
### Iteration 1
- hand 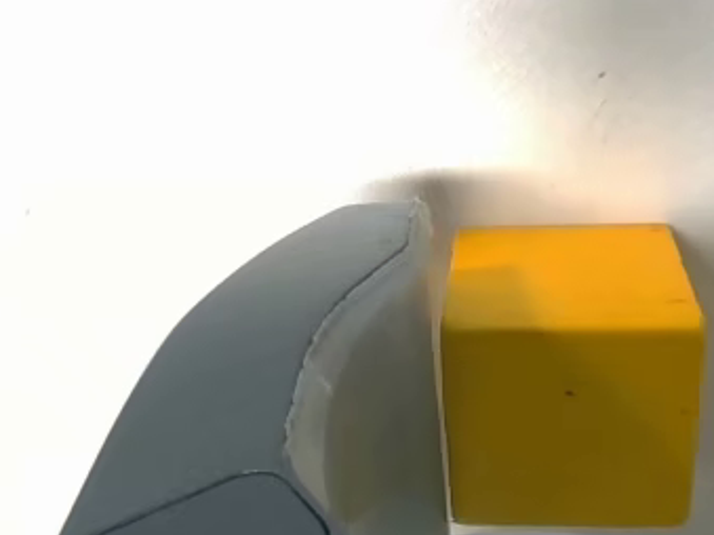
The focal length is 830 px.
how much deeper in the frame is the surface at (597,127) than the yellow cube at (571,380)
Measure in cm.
3.0
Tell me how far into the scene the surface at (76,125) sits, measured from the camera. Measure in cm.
16.9

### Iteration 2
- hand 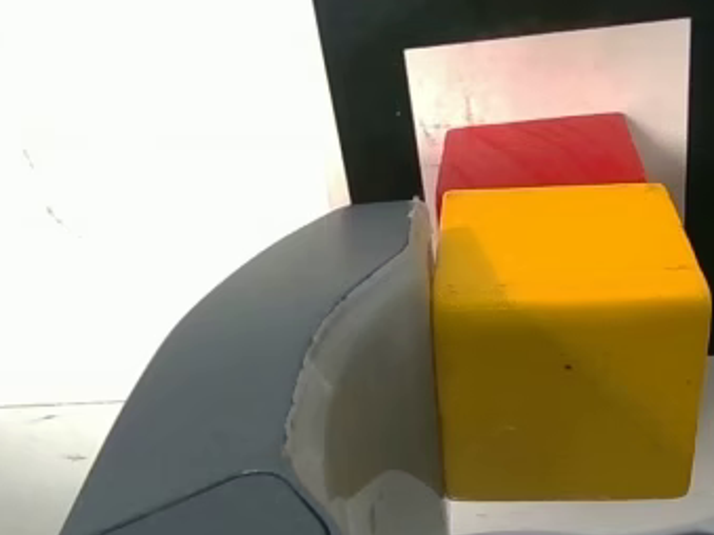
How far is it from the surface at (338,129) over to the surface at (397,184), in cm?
1.9
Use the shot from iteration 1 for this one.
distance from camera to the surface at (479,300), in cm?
12.7
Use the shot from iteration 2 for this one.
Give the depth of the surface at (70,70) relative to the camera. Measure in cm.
19.6
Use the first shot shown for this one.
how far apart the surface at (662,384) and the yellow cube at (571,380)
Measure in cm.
1.3
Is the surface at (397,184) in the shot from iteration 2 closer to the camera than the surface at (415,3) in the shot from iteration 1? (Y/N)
N
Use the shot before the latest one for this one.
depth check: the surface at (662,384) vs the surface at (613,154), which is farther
surface at (613,154)
